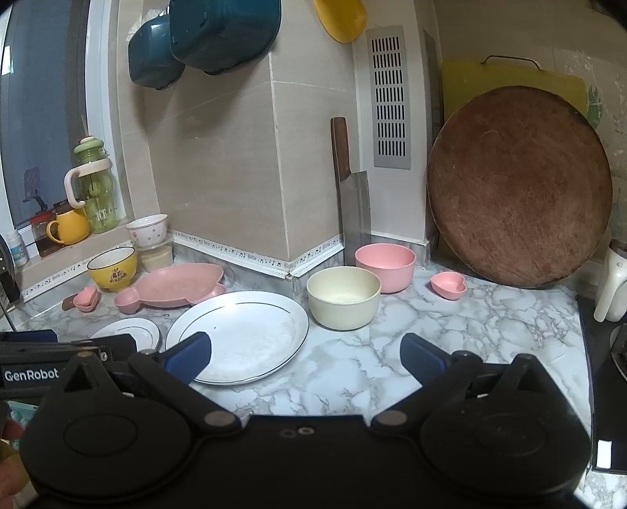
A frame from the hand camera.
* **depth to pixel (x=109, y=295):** 57 centimeters
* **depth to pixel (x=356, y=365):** 36 centimeters
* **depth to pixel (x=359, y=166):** 58 centimeters
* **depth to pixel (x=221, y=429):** 5 centimeters
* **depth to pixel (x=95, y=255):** 61 centimeters
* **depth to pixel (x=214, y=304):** 46 centimeters
